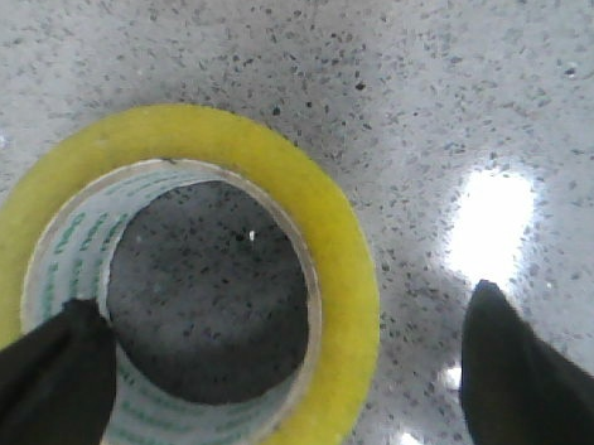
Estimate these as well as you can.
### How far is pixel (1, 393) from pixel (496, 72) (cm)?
17.4 centimeters

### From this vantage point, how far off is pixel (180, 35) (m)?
0.215 meters

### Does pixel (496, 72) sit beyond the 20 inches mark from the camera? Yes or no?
no

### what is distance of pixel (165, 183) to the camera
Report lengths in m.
0.205 meters

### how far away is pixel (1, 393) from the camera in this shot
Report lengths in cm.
7.9 centimeters

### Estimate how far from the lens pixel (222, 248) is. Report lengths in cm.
21.3 centimeters

